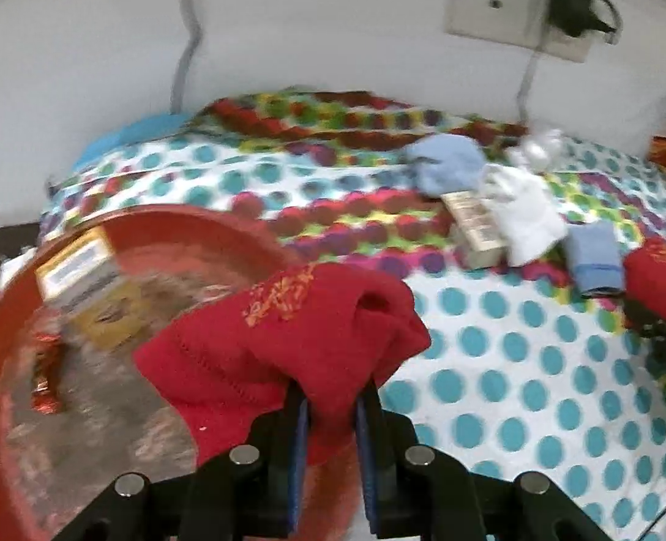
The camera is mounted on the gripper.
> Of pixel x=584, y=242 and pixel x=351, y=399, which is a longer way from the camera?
That's pixel x=584, y=242.
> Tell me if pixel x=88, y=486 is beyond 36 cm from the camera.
no
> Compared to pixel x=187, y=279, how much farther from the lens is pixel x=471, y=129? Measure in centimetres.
Pixel x=471, y=129 sits 9.8 cm further back.
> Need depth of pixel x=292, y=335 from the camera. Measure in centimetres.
Approximately 10.6 cm.
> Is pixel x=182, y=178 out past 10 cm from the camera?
yes
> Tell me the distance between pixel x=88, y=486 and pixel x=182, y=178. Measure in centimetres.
The distance is about 26.6 cm.
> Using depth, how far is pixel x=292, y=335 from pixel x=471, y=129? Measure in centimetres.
The distance is about 36.2 cm.
